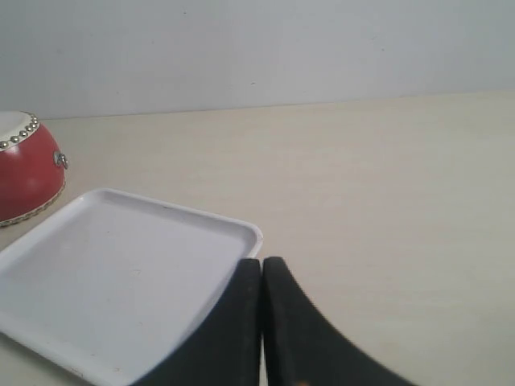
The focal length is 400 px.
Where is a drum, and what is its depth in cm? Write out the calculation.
Pixel: (33, 162)
Edge pixels: (33, 116), (33, 215)
Size in the image = 215 - 116 = 99 px
Real size ≈ 12.0 cm
Depth = focal length * real size / size in the image = 400 * 12.0 / 99 = 48.5 cm
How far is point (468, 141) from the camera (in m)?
0.529
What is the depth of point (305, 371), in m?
0.063
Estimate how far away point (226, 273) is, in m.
0.373
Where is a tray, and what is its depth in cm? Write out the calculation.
Pixel: (113, 281)
Edge pixels: (44, 356), (169, 203)
Size in the image = sqrt((169 - 44)^2 + (356 - 203)^2) = 198 px
Real size ≈ 20.3 cm
Depth = focal length * real size / size in the image = 400 * 20.3 / 198 = 41.0 cm
